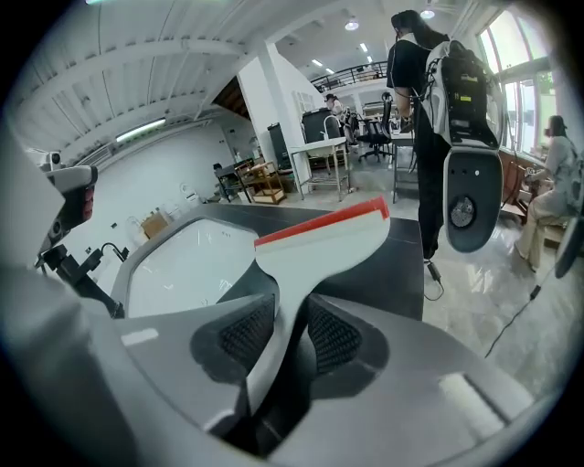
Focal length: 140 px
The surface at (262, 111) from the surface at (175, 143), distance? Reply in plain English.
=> They're about 3.28 m apart.
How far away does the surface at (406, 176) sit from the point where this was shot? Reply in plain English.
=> About 1.43 m from the camera.
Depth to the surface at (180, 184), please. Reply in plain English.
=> 3.64 m from the camera.
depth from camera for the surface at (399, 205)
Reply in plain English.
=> Around 1.41 m.
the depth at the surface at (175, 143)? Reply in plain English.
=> I'd say 3.17 m.
